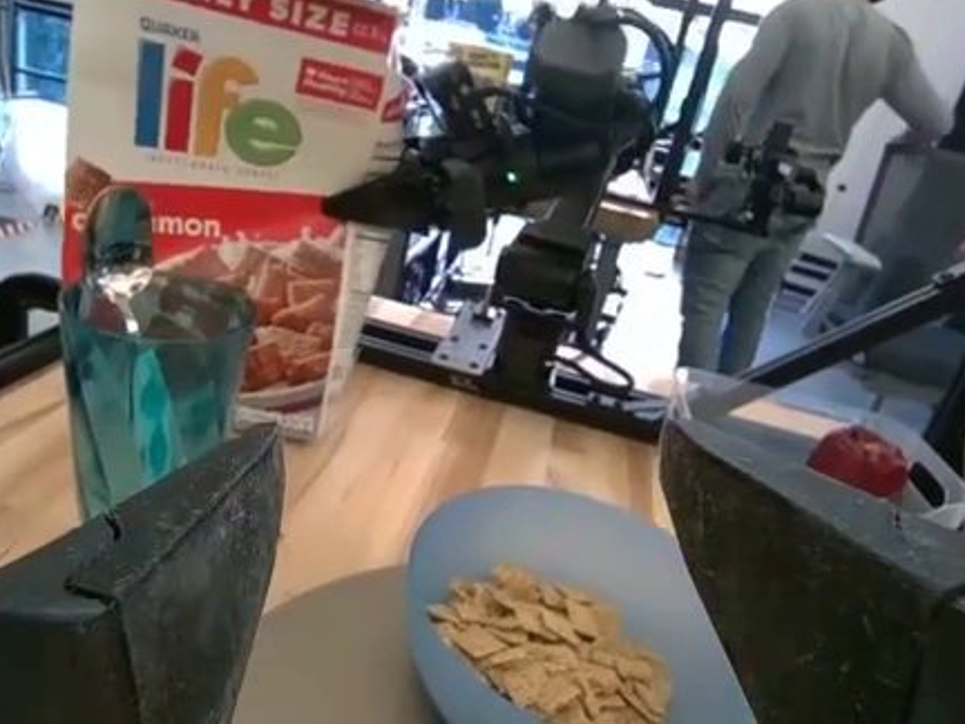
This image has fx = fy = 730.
In a left-right mirrored copy of this photo, which side shows the teal tumbler, left or right? Right.
In a per-half count of items, which half's total, left or right, does the teal tumbler not add to? Right.
